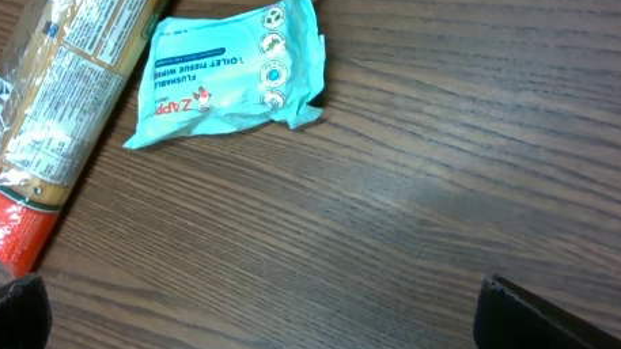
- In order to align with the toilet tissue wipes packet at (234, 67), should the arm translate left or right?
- left
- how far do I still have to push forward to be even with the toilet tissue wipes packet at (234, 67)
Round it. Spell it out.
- fifteen centimetres
